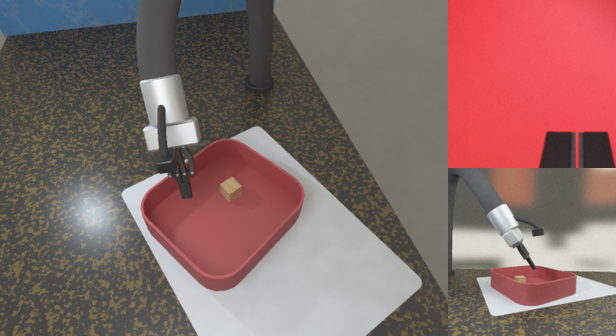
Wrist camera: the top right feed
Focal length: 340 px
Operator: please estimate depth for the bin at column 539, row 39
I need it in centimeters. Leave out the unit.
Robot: 20.8
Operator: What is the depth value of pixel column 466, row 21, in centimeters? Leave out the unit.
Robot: 22.3
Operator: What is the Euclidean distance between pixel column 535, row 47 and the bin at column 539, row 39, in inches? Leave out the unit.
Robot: 0.2
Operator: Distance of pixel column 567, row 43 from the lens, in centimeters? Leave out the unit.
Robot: 20.3
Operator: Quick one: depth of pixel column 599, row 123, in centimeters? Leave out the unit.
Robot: 19.4
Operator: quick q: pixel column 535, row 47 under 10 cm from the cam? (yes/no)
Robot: no
